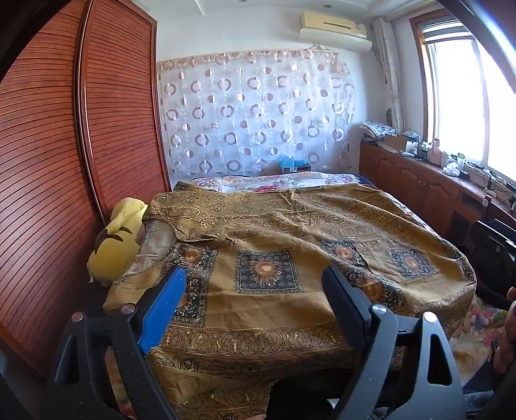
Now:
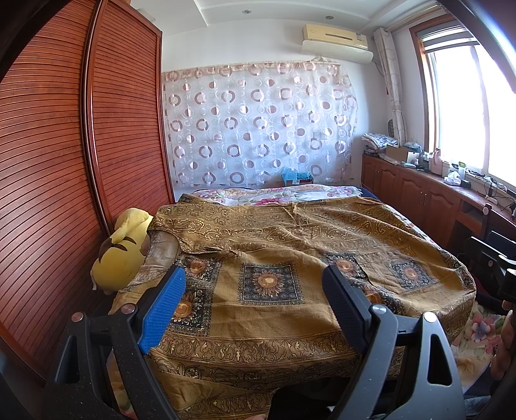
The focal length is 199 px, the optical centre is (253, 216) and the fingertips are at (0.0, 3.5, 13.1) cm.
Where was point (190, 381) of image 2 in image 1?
[186, 375]
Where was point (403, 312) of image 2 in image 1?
[404, 302]
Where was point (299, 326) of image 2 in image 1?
[298, 316]
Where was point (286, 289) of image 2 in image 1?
[284, 278]
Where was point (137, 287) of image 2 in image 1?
[132, 277]
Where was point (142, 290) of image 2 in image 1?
[137, 282]
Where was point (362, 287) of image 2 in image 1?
[363, 275]
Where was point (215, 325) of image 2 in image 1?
[211, 315]
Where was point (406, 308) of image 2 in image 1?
[407, 298]
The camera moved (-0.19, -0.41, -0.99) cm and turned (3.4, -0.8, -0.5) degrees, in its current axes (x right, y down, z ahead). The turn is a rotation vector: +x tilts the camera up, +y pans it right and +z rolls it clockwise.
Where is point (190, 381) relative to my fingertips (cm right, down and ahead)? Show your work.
In image 1: (186, 375)
Lens distortion: too large to triangulate
Depth by eye ≈ 16.0 cm
Right of the camera ≈ -7.2 cm
Down from the camera ≈ 19.1 cm
From the fingertips = (right, down, depth) - fingertips = (-7.2, 19.1, 16.0) - (0.0, 3.5, 13.1) = (-7.2, 15.6, 2.9) cm
If I closed now, would that point be between the fingertips? no
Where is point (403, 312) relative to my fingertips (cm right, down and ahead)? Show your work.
In image 1: (404, 302)
Lens distortion: too large to triangulate
Depth by eye ≈ 19.5 cm
Right of the camera ≈ 21.3 cm
Down from the camera ≈ 13.6 cm
From the fingertips = (right, down, depth) - fingertips = (21.3, 13.6, 19.5) - (0.0, 3.5, 13.1) = (21.3, 10.1, 6.4) cm
If I closed now, would that point be between the fingertips? no
